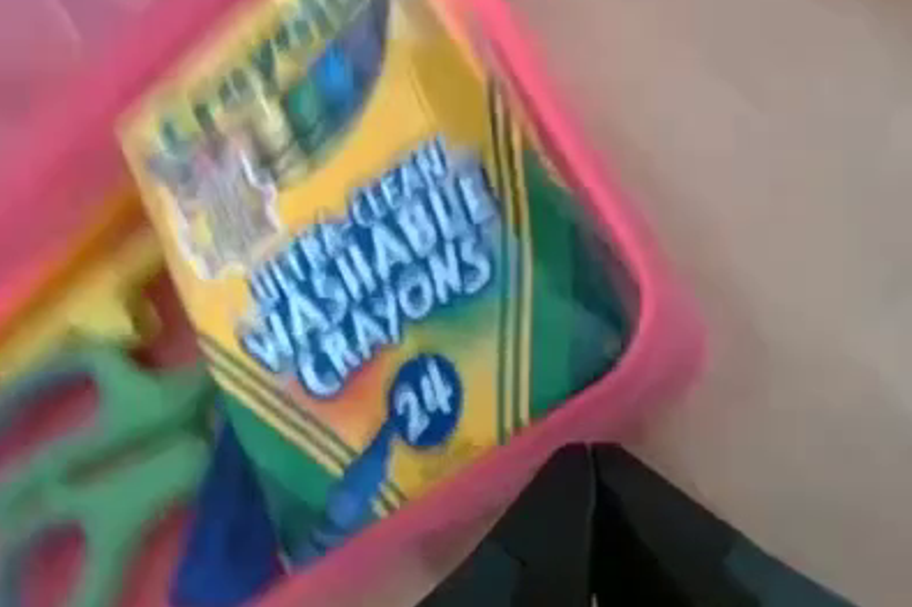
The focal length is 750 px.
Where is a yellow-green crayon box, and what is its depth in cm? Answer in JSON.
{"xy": [395, 275], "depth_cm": 13.4}
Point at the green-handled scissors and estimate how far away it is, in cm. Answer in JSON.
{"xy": [111, 474], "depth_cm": 18.3}
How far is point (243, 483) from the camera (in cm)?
16.2
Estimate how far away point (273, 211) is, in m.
0.143
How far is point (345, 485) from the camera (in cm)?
13.6
